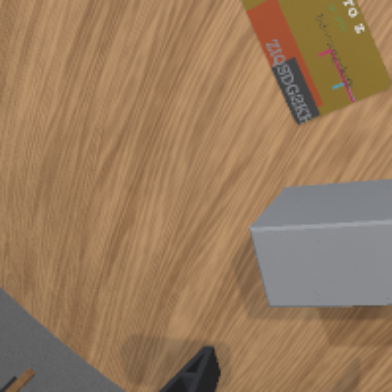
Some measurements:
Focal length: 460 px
Quick sanity check: the block at column 357, row 244 more than 44 cm out from the camera? Write 1 for yes and 0 for no.
0

How far into the scene is the card at column 312, row 28, counting from the camera (centimeters)? Round it.
Roughly 21 cm

how far away is point column 272, row 388 from the camera in this shot
[centimeters] Round it.
Roughly 31 cm

Is point column 36, row 75 farther from the camera than point column 211, row 138, or is it the other way around?
Point column 36, row 75

At what distance from the camera does point column 300, row 209 appear (centimeters)? Round it.
Roughly 21 cm

does point column 87, row 259 exceed 79 cm in distance from the camera
Write 1 for yes and 0 for no.
0

Looking at this photo, what's the depth of point column 288, row 373 (centimeters)? Round it.
Roughly 30 cm

